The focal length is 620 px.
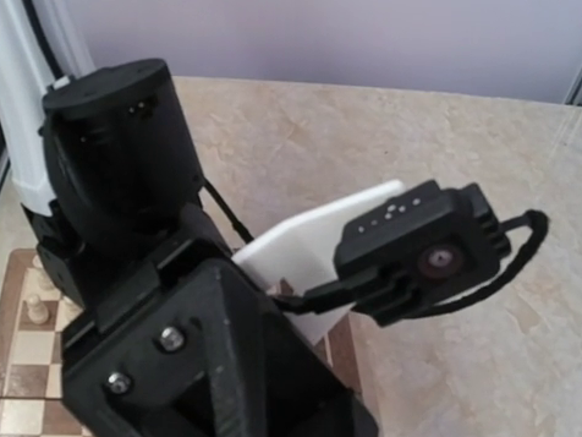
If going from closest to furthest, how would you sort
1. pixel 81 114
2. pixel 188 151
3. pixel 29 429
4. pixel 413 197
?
pixel 413 197, pixel 81 114, pixel 188 151, pixel 29 429

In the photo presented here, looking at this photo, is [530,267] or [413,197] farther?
[530,267]

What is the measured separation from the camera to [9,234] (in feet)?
1.828

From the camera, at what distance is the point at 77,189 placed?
0.788ft

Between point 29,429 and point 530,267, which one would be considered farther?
point 530,267

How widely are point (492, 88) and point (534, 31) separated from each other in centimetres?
10.4

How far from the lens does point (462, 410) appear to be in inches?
19.36

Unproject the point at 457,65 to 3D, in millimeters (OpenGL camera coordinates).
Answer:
(227, 207, -825)

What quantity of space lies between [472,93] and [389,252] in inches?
28.74

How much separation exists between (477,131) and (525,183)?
93 mm

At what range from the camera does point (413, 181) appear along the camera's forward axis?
0.668 m

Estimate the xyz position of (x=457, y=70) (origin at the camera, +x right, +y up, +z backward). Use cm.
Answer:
(22.9, 20.2, -83.3)

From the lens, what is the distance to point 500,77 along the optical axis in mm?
844

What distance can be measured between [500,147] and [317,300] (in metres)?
0.580

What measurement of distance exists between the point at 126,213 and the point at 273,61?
1.931 feet

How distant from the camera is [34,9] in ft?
0.899

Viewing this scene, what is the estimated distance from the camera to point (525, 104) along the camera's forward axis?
0.791 m

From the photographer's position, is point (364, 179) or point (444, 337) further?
point (364, 179)

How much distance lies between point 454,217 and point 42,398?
362mm

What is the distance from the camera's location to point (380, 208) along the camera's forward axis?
204 millimetres

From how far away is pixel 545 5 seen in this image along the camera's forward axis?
29.87 inches

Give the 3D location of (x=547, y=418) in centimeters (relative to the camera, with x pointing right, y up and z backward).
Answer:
(21.7, -16.6, -49.4)

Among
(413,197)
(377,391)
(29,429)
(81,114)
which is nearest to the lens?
(413,197)
